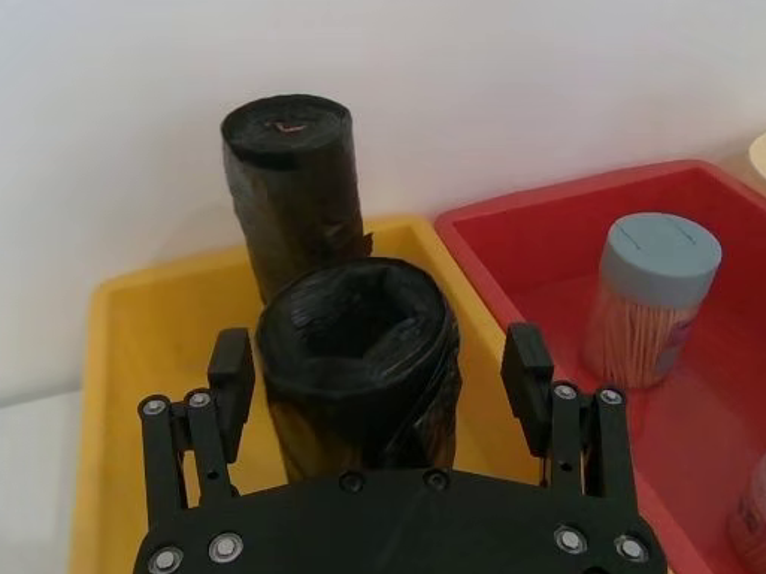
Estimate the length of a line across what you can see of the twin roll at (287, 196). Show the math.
Physical size ~ 4.5 cm
Edge pixels: (233, 204), (357, 187)
Size in the image = sqrt((357 - 233)**2 + (204 - 187)**2) = 125 px
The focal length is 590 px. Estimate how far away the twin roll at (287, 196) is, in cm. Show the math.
Distance = focal length * physical size / size in the image = 590 * 4.5 / 125 = 21.2 cm
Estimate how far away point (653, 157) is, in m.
0.37
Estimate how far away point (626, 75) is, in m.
0.33
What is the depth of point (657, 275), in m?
0.27
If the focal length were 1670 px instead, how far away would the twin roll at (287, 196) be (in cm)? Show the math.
Distance = focal length * physical size / size in the image = 1670 * 4.5 / 125 = 60.1 cm
